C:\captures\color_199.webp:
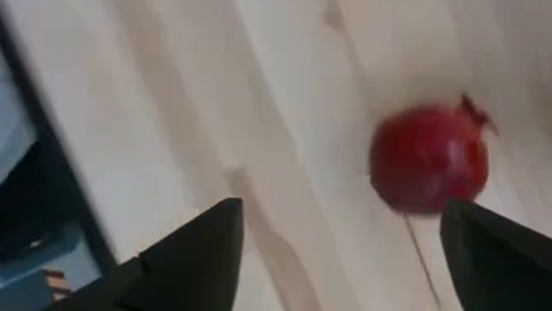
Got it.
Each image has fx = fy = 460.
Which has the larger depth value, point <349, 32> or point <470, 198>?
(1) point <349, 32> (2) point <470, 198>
(1)
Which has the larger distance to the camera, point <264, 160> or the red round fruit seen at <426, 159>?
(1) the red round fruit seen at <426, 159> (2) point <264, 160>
(2)
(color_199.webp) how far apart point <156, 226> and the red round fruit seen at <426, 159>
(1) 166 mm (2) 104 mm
(1)
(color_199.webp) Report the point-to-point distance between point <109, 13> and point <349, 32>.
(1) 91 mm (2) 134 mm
(2)
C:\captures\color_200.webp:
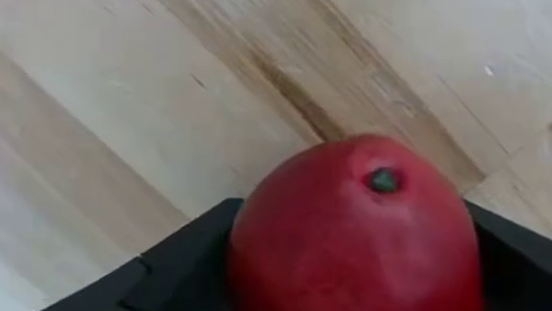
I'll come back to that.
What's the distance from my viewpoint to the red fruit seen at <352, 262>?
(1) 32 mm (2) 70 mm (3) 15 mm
(2)
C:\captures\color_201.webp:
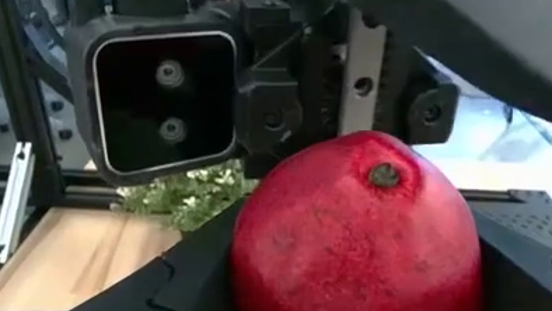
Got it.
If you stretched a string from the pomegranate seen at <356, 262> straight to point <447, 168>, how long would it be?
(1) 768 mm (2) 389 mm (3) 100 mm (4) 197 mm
(1)
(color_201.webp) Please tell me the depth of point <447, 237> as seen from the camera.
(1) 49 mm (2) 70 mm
(2)
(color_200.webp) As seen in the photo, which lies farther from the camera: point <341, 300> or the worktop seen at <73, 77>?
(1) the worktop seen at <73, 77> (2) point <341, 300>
(1)
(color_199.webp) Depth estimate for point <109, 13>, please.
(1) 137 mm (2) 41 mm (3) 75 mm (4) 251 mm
(4)
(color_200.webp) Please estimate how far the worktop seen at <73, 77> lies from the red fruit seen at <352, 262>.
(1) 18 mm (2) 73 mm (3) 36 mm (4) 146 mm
(2)
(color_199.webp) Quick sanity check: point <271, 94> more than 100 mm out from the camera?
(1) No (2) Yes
(2)
